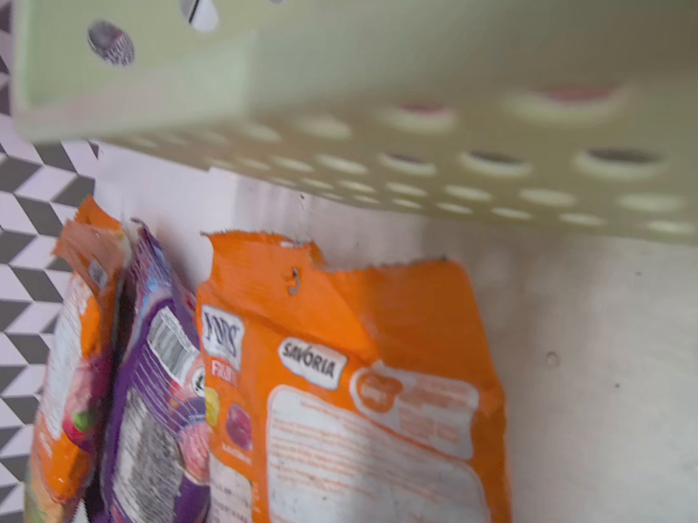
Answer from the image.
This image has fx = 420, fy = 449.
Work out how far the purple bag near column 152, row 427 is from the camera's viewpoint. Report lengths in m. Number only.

0.19

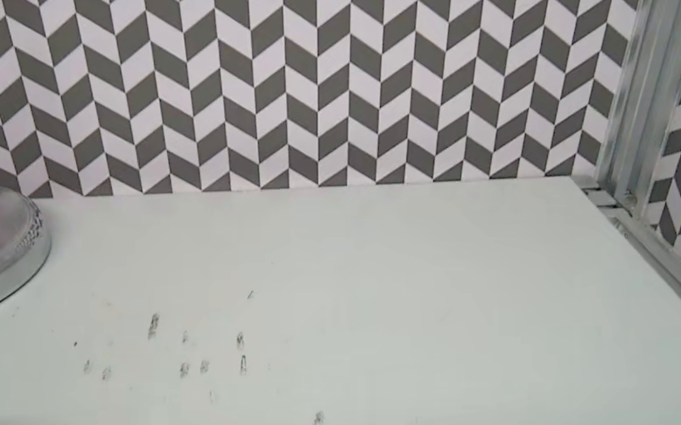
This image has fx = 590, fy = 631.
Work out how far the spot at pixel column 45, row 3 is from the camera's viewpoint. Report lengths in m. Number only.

0.40

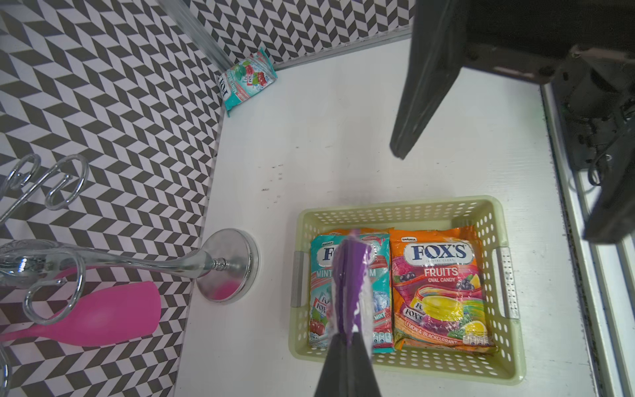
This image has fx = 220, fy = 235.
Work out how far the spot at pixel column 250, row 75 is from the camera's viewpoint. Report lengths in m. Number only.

0.54

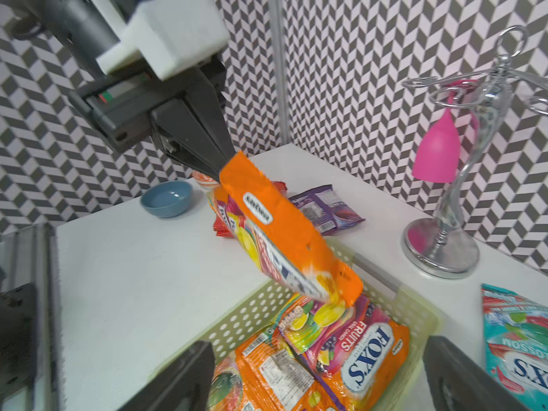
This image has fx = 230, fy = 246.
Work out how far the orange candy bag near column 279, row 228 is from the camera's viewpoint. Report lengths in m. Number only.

0.15

